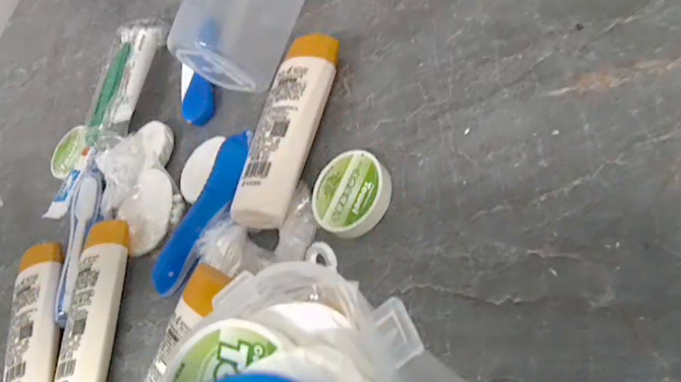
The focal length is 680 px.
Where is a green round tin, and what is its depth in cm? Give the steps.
Position in the image: (353, 194)
Edges: (332, 234), (372, 153)
Span in pixels = √((372 − 332)² + (234 − 153)²) = 90 px
Real span ≈ 4.6 cm
Depth = focal length × real span / span in pixels = 680 × 4.6 / 90 = 34.8 cm
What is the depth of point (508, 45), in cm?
36.5
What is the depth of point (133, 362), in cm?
42.2
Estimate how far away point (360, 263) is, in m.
0.357
